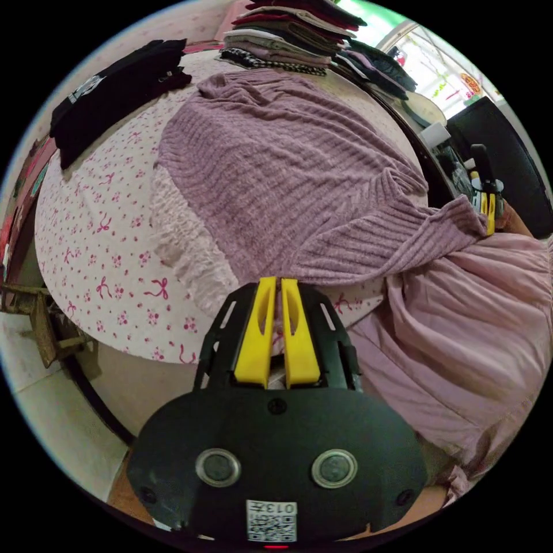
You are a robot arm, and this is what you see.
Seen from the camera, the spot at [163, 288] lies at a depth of 6 in.
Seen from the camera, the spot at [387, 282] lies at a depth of 9 in.
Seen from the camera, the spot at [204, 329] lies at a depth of 7 in.
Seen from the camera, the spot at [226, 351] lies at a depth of 3 in.
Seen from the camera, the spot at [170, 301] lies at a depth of 6 in.
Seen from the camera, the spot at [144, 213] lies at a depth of 6 in.
